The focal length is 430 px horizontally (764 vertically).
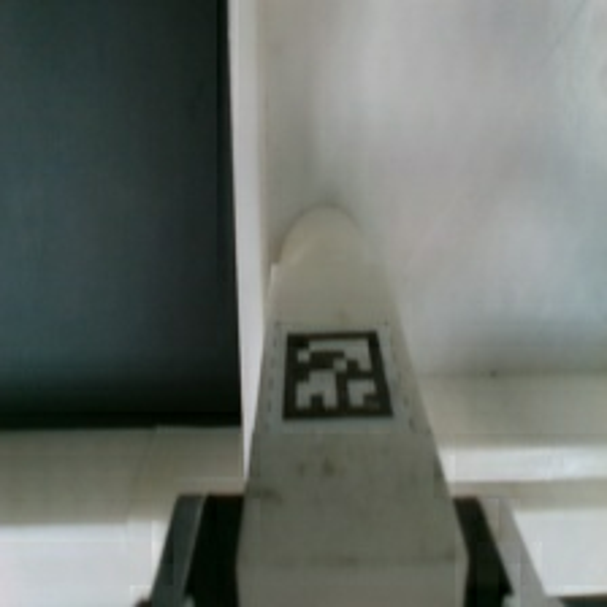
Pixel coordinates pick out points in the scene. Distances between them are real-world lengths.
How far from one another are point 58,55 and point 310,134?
0.08 metres

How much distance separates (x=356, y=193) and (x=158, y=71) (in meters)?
0.06

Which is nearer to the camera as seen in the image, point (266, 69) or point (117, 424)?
point (266, 69)

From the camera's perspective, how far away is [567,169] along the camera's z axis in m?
0.14

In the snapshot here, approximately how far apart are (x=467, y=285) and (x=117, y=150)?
0.12 m

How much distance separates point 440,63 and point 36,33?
0.396ft

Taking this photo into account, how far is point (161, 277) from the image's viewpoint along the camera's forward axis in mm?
145

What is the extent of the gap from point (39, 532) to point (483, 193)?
155 millimetres

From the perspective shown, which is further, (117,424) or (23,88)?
(117,424)

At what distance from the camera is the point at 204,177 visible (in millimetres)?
138

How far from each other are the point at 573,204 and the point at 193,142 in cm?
12.3

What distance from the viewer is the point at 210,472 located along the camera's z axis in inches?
5.71

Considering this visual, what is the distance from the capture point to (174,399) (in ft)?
0.51

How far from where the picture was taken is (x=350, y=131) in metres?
0.13

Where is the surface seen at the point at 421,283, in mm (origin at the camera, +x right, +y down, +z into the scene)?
(38, -3, 144)

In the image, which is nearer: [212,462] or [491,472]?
[491,472]

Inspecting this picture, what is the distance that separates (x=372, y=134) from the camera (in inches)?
5.28

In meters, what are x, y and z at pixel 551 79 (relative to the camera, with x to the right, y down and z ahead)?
(0.075, -0.038, 0.132)

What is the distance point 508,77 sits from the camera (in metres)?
0.13

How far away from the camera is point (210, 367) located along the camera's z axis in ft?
0.50

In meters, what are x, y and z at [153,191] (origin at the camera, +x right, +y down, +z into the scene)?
(-0.050, -0.020, 0.138)
